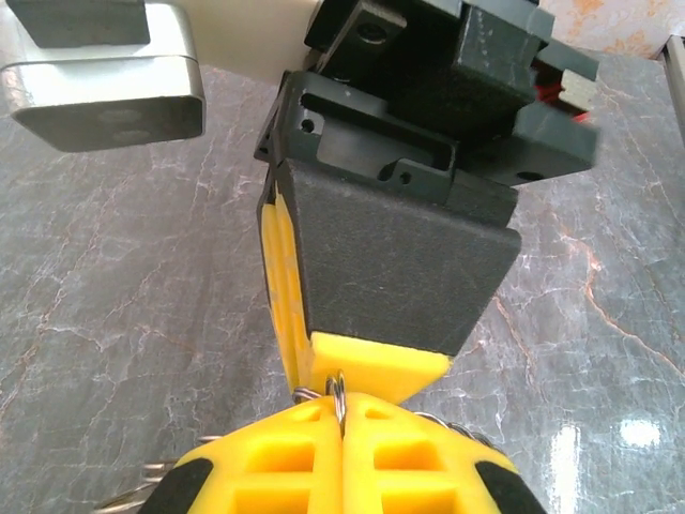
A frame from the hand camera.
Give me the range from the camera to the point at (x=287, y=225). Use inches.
It's about 3.8 inches away.

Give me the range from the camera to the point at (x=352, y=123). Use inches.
It's about 3.9 inches away.

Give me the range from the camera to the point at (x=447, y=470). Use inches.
It's about 2.4 inches away.

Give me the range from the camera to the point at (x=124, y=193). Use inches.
It's about 12.3 inches away.

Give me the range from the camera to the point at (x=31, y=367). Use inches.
It's about 8.9 inches away.

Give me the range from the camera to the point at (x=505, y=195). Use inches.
It's about 4.2 inches away.

